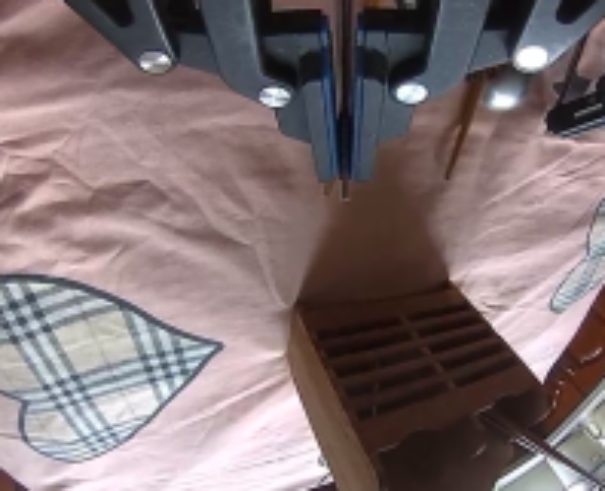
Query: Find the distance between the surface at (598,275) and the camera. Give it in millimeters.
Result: about 424 mm
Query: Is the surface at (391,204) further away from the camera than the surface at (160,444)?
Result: no
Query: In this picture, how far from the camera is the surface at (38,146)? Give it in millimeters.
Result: about 142 mm
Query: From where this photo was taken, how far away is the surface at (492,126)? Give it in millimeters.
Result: about 224 mm
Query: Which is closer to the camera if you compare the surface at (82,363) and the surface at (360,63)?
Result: the surface at (360,63)
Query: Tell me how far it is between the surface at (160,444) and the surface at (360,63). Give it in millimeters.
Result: about 353 mm
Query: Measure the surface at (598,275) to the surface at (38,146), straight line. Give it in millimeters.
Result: about 598 mm
